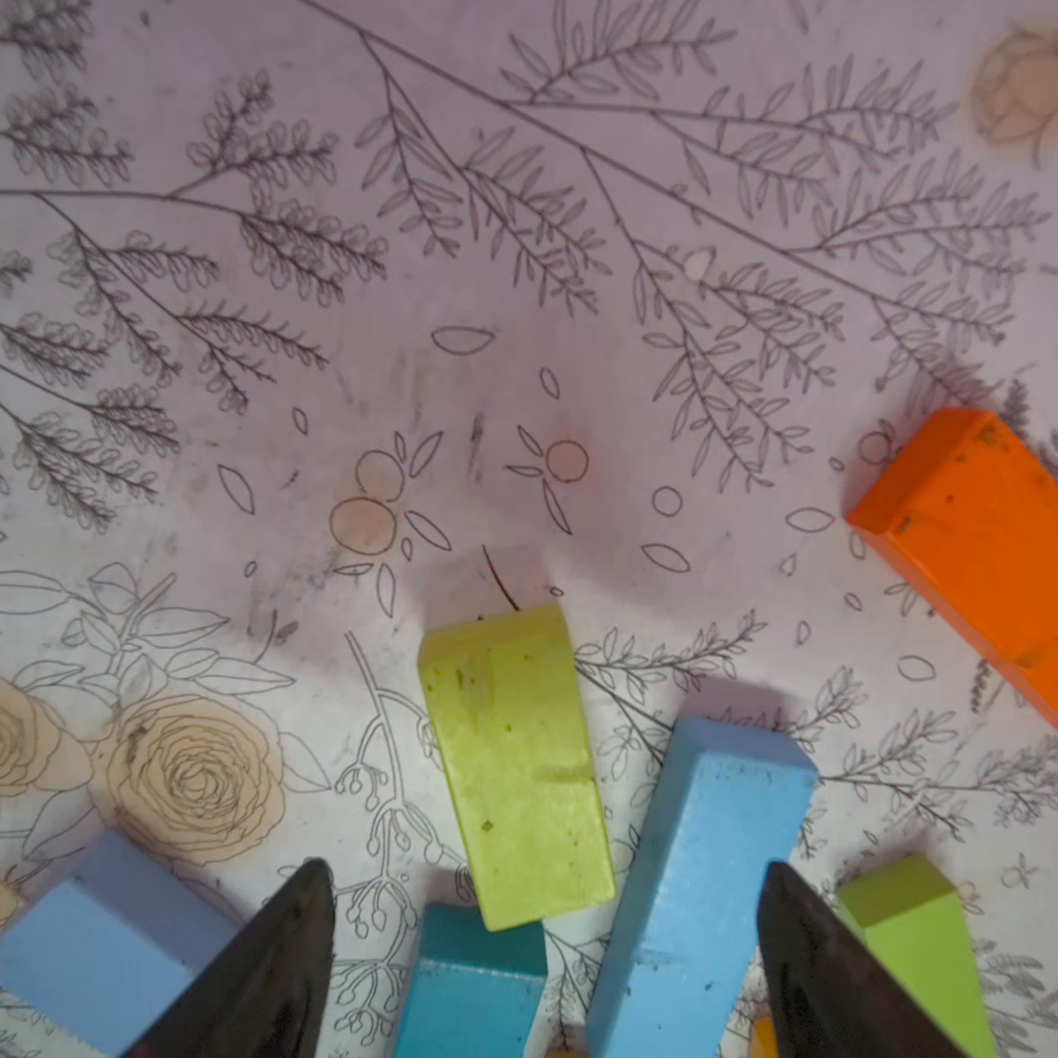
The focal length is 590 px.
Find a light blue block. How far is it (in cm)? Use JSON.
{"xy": [698, 878], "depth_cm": 12.9}
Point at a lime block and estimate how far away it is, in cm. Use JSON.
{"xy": [521, 771], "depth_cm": 11.7}
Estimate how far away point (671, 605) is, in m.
0.128
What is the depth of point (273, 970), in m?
0.073
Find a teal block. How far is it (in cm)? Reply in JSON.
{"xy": [472, 981], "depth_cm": 12.8}
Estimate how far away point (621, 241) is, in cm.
11.0
